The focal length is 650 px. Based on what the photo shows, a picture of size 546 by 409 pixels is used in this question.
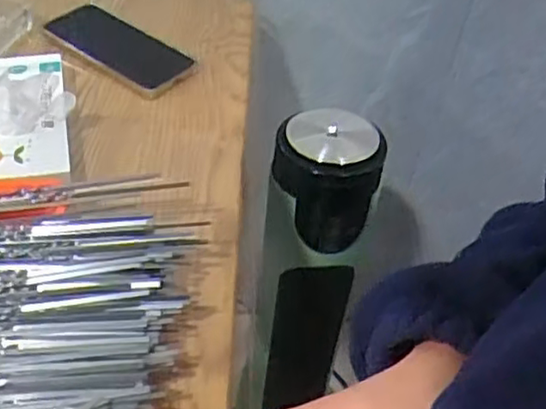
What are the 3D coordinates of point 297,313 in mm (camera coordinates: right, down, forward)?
(43, 197, 1192)

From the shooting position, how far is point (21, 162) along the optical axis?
19.60 inches

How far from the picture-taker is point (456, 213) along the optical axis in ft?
3.652

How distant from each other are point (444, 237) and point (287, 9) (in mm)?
471

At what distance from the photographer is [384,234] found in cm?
110.6

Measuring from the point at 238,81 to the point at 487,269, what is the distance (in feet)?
1.317

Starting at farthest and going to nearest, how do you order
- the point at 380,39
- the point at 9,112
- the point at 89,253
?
1. the point at 380,39
2. the point at 9,112
3. the point at 89,253

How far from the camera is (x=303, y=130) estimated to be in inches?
29.72

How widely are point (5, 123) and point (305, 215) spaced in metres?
0.338

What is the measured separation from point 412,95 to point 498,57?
13.0 cm

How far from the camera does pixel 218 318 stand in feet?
1.499

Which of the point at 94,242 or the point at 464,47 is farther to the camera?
the point at 464,47

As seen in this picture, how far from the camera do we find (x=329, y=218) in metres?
0.733

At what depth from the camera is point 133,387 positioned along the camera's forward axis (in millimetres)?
369

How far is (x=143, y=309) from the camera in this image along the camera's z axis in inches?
15.94

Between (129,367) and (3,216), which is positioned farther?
(3,216)

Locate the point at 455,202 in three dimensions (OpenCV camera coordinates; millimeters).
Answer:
(294, -4, 1112)

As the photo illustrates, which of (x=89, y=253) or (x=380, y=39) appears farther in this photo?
(x=380, y=39)

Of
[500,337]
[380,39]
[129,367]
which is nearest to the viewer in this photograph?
[500,337]

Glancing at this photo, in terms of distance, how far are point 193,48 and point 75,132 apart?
285 millimetres

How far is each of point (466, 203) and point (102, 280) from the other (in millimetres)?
819

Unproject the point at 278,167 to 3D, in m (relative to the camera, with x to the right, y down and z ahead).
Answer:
(0.005, -0.039, 0.706)

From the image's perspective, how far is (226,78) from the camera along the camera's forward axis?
2.241 ft
